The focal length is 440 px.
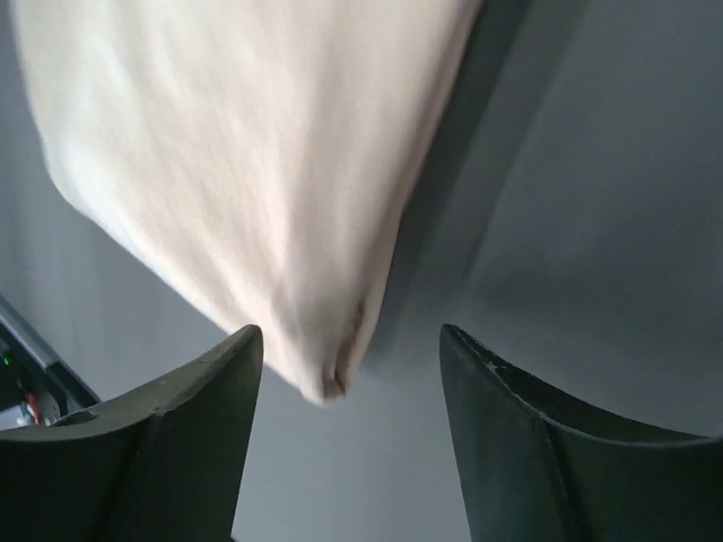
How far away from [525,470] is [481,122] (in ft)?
0.325

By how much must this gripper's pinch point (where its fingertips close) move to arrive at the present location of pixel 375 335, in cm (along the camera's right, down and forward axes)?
(1.0, 0.5, 3.4)

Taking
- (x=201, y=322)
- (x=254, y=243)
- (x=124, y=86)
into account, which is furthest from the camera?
(x=201, y=322)

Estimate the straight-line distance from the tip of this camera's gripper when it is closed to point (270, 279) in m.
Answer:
0.040

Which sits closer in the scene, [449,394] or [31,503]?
[31,503]

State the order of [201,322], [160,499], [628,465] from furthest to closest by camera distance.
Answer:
[201,322] > [160,499] > [628,465]

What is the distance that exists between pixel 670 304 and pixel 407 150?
3.30 inches

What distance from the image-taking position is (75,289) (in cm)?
35.8

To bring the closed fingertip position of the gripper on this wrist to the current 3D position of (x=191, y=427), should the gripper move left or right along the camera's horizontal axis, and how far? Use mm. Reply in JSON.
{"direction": "left", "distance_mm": 29}

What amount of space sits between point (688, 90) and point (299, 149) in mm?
104

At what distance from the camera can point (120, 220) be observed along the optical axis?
209 mm

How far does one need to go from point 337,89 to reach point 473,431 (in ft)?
0.328

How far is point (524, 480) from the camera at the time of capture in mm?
76

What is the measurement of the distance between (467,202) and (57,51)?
0.700 feet

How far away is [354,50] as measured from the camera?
0.398 ft

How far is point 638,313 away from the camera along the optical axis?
123 mm

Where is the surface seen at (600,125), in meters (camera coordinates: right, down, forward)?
(0.063, -0.039, 0.116)

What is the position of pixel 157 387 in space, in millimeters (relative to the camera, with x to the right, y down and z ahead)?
(-42, 23, 91)

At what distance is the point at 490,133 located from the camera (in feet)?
0.436

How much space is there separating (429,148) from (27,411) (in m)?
0.572

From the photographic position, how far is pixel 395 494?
20.4cm

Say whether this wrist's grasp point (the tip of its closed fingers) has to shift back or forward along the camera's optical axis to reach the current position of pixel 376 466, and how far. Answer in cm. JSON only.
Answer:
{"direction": "forward", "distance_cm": 5.7}

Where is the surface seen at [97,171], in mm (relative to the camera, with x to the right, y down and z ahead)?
(-129, -51, 214)

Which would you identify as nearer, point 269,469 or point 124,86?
point 124,86

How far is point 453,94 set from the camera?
0.136 meters

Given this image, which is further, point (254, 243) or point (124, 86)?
point (124, 86)

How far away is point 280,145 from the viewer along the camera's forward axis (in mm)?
145
